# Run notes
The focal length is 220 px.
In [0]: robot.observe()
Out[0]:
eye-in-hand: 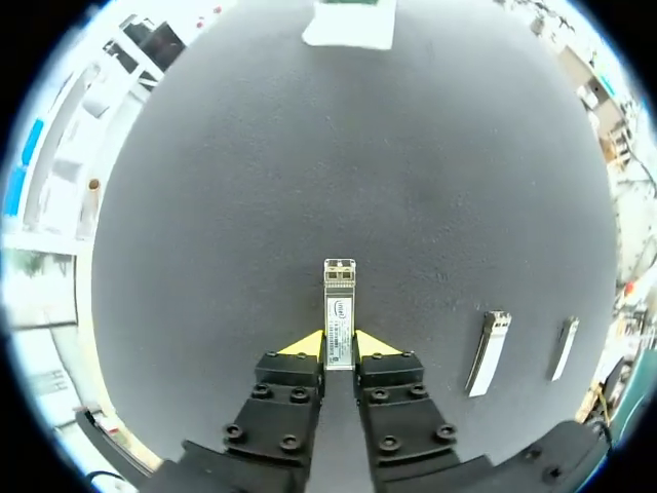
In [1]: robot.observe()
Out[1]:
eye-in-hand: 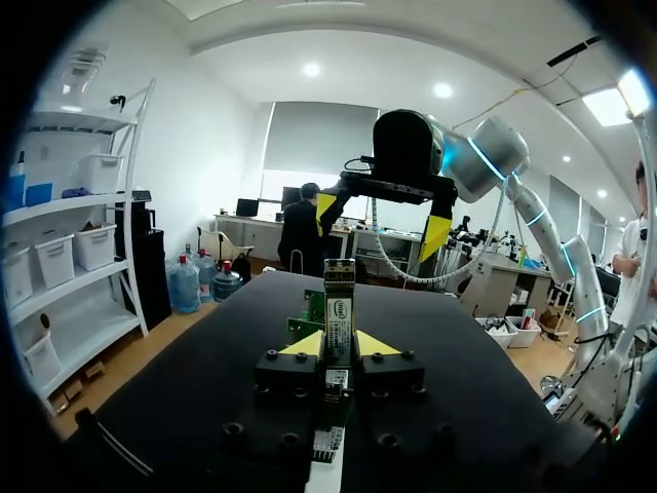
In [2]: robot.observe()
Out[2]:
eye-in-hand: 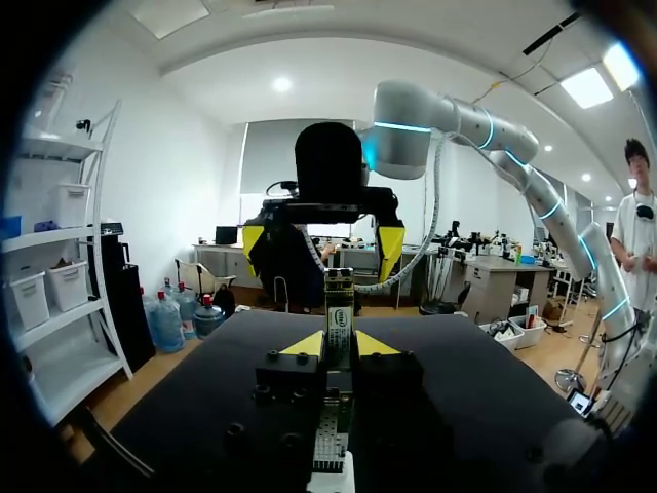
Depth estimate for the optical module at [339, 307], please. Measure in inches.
4.2

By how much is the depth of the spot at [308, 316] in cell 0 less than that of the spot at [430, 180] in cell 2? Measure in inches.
105.1

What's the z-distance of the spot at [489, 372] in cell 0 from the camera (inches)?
3.7

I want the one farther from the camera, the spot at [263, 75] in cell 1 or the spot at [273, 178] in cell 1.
spot at [273, 178] in cell 1

